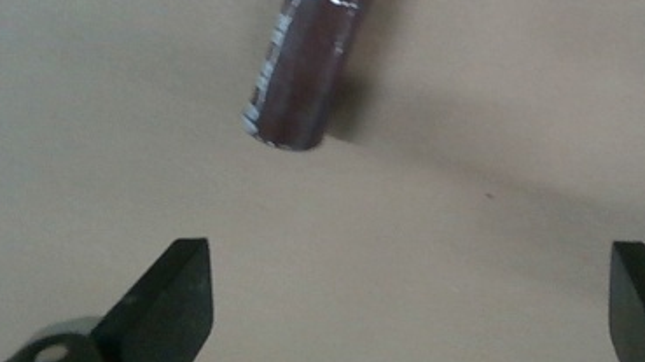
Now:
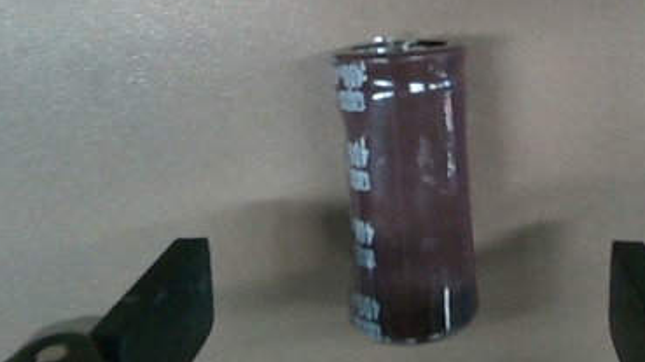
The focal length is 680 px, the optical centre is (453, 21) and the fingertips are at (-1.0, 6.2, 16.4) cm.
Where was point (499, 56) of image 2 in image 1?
[401, 2]
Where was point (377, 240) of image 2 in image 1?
[272, 77]
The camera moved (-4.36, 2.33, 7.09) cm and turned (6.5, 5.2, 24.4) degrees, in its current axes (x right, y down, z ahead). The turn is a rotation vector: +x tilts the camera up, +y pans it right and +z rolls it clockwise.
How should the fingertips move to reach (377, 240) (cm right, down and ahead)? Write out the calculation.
Same point in image 1: (272, 77)
Lens distortion: small
With the camera's turn undone = (272, 77) rotated by (-6.5, -5.2, -24.4) degrees = (260, 243)
Disparity in x = 260 - 377 = -117 px
Pixels from centre = 260 - 453 = -193 px
Depth = (focal length · move right - pixels from centre · move ahead) / disparity = (680 · (-4.36) - (-193) · 7.09) / (-117) = (-2964.8 - (-1368.37)) / (-117) = -1596.43 / (-117) = 13.6 cm
Right of the camera = (x - centre x) · depth / focal length = (377 - 453) · 13.6 / 680 = -1.5 cm
Down from the camera = (y - centre y) · depth / focal length = (240 - 21) · 13.6 / 680 = 4.4 cm
Offset = (right, down, depth) - fingertips = (-1.5, 4.4, 13.6) - (-1.0, 6.2, 16.4) = (-0.5, -1.8, -2.8) cm
Between the fingers? no
